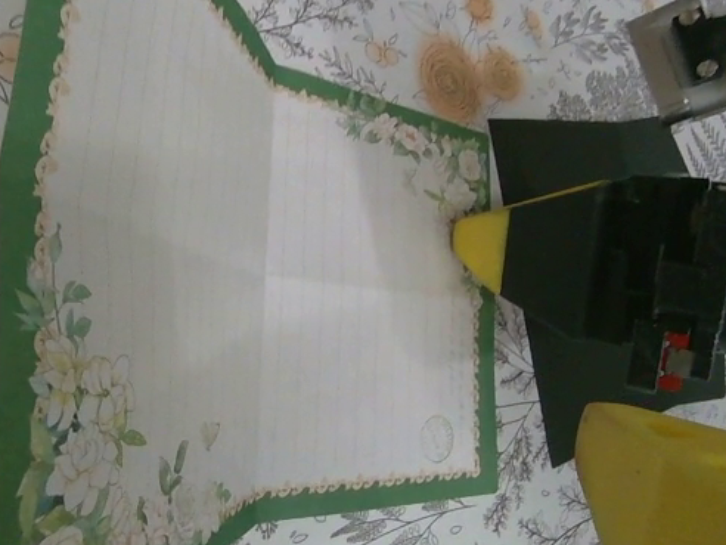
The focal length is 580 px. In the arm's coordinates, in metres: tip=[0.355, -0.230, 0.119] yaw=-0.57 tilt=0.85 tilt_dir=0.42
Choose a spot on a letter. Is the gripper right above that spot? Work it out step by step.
Letter: pixel (247, 259)
Where the gripper would land: (117, 404)
Error right in the picture ≈ 0.042 m
Error up in the picture ≈ 0.048 m
Picture right, in the arm's axes = (cos(yaw), sin(yaw)) = (cos(-0.57), sin(-0.57)) = (0.842, -0.540)
Picture up, in the arm's axes = (-sin(yaw), cos(yaw)) = (0.540, 0.842)
Move = error right * picture right + error up * picture up = 0.042 * (0.842, -0.540) + 0.048 * (0.540, 0.842) = (0.061, 0.018) m
New position = tip + move = (0.355, -0.230) + (0.061, 0.018) = (0.416, -0.212) m
Distance to move = sqrt(0.061^2 + 0.018^2) = 0.064 m
Lined up (within 0.02 m)? 0.064 >= 0.02, so no
